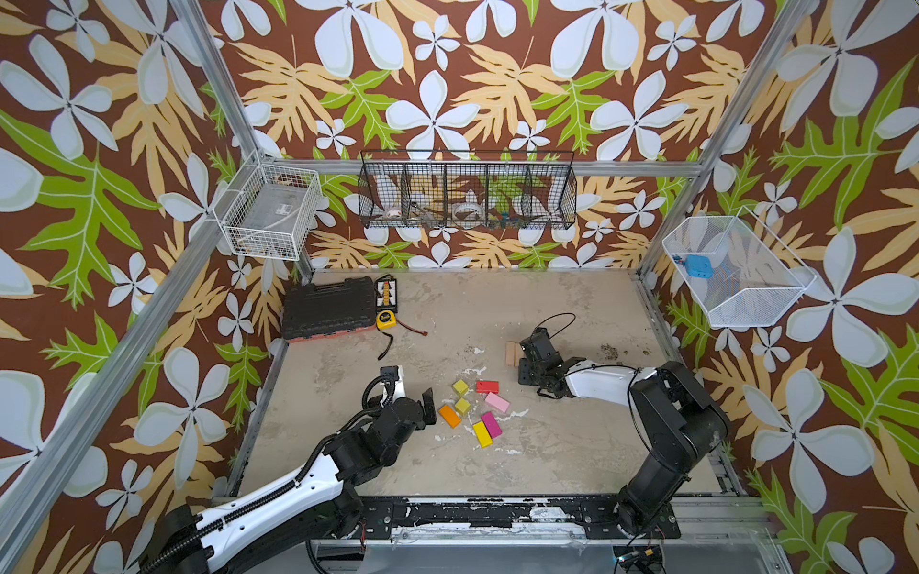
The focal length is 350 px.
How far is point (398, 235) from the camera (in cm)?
115.3
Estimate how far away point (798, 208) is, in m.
0.69
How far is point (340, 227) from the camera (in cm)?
112.7
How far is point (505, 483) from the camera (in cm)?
80.7
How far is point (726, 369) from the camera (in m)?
0.88
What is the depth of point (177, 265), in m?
0.67
